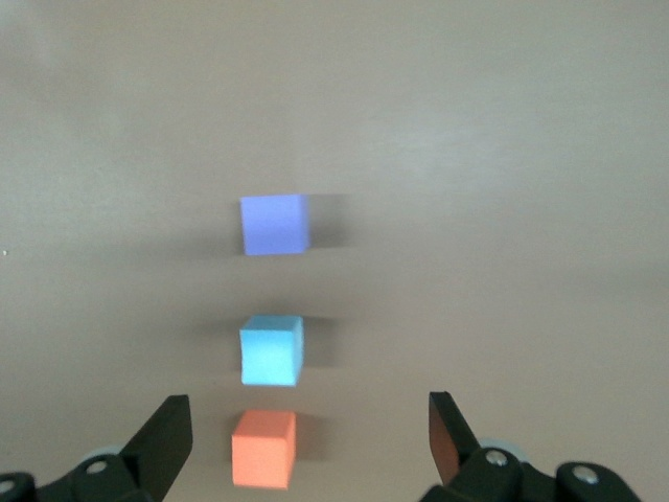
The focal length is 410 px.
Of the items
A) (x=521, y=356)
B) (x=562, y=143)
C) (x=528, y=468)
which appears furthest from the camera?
(x=521, y=356)

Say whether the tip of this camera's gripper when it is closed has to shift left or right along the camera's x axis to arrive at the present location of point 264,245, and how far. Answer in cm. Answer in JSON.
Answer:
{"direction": "left", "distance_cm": 6.3}

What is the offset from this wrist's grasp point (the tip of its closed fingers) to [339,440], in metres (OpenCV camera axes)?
(0.013, 0.177, 0.343)

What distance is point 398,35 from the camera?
0.430 meters

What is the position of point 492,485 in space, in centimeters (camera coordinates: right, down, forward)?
(3.6, 5.4, 9.3)

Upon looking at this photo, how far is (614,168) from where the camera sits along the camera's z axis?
0.437 metres

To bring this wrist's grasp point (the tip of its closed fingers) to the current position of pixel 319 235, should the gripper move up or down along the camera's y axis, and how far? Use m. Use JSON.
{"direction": "up", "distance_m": 0.079}

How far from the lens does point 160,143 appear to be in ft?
1.521

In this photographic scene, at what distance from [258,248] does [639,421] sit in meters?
0.490

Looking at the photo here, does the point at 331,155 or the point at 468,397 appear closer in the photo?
the point at 331,155

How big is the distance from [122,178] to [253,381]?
28.0 centimetres

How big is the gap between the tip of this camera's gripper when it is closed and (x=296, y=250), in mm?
260

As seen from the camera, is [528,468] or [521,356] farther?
[521,356]

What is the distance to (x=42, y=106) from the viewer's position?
466 mm

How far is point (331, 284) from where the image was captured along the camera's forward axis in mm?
477

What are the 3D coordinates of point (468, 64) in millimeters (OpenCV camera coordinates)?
(141, -202, 430)

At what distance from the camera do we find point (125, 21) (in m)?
0.446

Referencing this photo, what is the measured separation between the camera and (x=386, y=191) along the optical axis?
0.456 metres

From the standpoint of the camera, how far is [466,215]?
455 mm

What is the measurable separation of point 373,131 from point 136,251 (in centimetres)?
31.4

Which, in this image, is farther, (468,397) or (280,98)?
(468,397)

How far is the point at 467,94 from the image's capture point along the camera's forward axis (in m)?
0.435

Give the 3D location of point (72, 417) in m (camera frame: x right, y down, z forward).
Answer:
(-0.347, 0.216, 0.525)

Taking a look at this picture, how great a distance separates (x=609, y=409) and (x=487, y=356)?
161mm

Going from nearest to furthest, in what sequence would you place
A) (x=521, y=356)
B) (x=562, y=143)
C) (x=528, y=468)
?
1. (x=528, y=468)
2. (x=562, y=143)
3. (x=521, y=356)

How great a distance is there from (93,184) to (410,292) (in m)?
0.395

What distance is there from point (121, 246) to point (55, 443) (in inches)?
11.39
